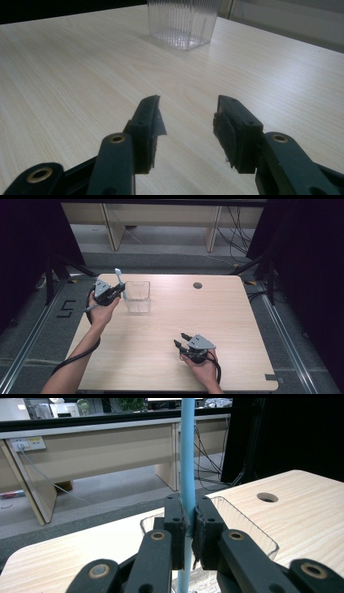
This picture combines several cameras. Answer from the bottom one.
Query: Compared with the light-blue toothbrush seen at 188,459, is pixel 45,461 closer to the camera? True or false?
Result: False.
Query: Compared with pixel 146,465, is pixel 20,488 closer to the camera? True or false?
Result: True.
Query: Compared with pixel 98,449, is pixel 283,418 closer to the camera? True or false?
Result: True.
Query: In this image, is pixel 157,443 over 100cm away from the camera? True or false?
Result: True.
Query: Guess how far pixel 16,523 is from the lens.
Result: 150cm.
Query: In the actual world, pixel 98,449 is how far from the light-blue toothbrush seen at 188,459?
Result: 148cm.
